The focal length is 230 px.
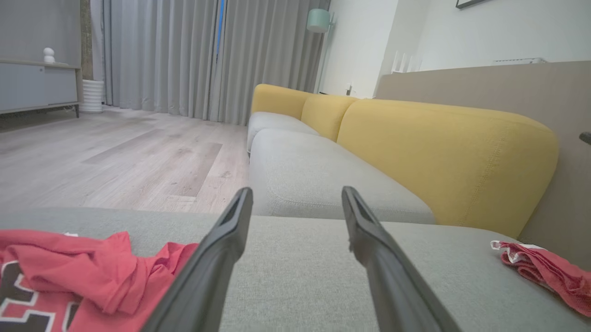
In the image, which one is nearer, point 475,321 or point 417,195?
point 475,321

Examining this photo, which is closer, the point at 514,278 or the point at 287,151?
the point at 514,278

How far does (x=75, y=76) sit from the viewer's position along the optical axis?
6.680ft

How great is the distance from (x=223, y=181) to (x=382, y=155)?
938 millimetres

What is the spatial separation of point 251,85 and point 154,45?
1.391 metres

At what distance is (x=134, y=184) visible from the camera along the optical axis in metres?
1.171

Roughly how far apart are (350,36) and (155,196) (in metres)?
2.434

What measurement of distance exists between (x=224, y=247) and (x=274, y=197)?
54.2cm

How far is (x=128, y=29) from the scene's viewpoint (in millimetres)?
2834

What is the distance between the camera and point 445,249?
0.404m

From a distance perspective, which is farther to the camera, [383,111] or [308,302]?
[383,111]

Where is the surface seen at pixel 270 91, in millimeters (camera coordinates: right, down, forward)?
(-303, -1013, 2674)

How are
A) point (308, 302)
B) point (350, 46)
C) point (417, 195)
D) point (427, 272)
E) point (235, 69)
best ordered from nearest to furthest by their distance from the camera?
point (308, 302) → point (427, 272) → point (417, 195) → point (350, 46) → point (235, 69)

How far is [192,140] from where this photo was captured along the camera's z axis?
7.116ft

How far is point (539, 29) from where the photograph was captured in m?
0.976

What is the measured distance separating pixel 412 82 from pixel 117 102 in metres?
3.673

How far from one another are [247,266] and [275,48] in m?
3.628

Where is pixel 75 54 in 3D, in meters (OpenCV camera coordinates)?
(-2.402, -1.332, 2.311)

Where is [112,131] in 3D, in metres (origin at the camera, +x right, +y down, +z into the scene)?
(-1.648, -0.406, 1.971)

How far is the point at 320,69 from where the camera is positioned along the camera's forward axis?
3338mm

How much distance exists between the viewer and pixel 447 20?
1.517 m

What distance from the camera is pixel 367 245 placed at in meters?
0.078

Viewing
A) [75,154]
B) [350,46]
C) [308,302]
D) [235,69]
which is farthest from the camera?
[235,69]
